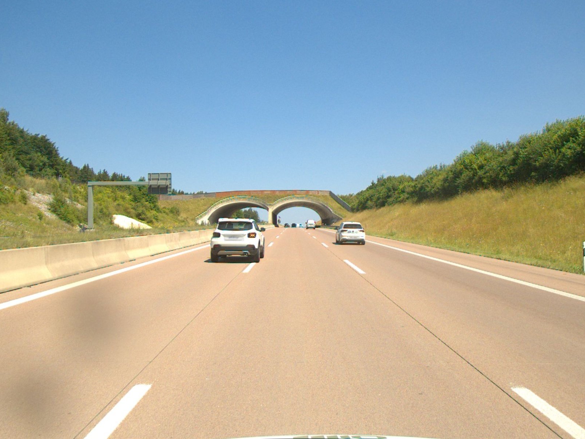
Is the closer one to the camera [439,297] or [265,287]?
[439,297]

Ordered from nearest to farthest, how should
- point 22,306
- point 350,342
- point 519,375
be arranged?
point 519,375
point 350,342
point 22,306

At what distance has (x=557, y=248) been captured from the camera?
26.6 meters

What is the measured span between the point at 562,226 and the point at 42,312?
26797 mm

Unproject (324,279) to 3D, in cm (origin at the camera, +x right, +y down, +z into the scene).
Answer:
(83, 150, 1542)

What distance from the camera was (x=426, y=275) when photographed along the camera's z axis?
16.7 metres

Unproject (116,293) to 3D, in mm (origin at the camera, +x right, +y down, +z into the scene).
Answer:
(-3639, 1470, 12343)

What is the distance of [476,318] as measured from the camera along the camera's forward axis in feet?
30.6

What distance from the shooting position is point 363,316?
31.3ft

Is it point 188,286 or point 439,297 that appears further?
point 188,286

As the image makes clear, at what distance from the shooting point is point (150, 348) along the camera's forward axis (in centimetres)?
715

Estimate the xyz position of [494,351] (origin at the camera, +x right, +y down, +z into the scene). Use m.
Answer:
(2.42, 1.50, 7.01)

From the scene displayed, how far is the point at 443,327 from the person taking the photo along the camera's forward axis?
8678 mm

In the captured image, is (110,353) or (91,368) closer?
(91,368)

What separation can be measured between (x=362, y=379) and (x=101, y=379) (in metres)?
2.51

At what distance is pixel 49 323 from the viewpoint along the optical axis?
8.76 m

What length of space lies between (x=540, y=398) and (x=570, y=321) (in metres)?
4.49

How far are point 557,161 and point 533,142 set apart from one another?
13.8 ft

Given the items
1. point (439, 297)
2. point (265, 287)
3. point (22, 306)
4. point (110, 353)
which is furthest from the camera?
point (265, 287)

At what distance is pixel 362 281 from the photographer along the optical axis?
1505 cm

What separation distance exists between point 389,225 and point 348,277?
60.7 m

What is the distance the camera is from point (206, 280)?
591 inches

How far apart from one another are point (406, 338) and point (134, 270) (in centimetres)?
1176
